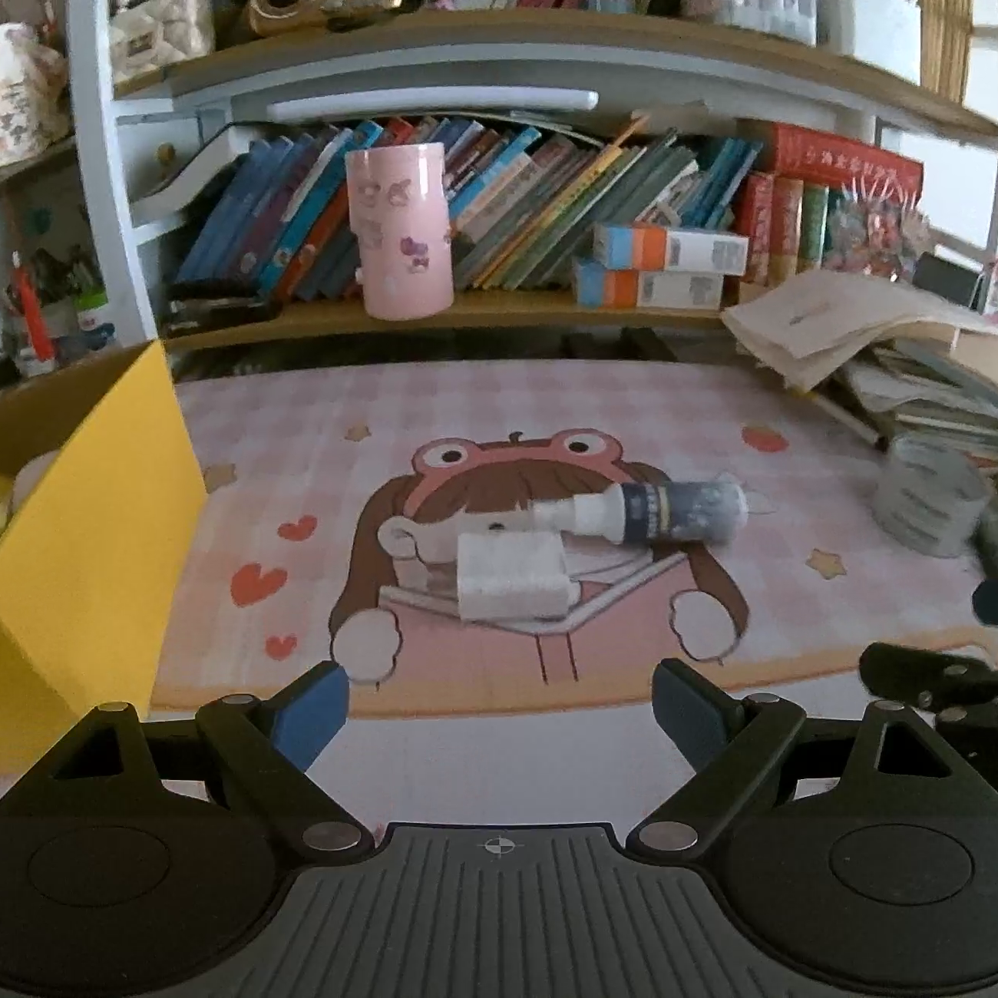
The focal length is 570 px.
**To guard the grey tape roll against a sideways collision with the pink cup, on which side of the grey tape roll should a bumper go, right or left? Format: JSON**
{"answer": "left"}

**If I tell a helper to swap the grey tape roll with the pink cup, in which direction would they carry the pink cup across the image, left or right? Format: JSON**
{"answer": "right"}

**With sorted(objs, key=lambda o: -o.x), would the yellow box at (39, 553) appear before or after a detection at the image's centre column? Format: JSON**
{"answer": "after"}

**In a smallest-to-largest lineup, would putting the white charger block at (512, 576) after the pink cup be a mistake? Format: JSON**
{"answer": "yes"}

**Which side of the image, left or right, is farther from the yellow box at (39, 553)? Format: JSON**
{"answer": "right"}

